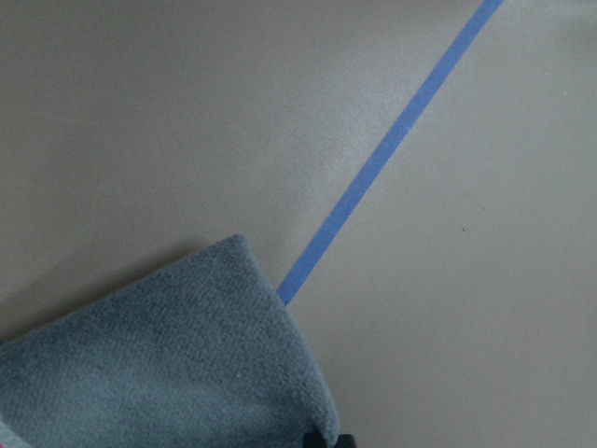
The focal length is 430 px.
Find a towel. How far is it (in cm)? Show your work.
Position in the image: (168, 373)
Edges: (10, 341), (304, 341)
Span in the image = 304 - 10 = 294 px
Actual span ≈ 11.2 cm
Depth = focal length · actual span / span in the image = 430 · 11.2 / 294 = 16.4 cm
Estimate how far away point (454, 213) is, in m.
0.27
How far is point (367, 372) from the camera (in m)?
0.24
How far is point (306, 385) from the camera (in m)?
0.16
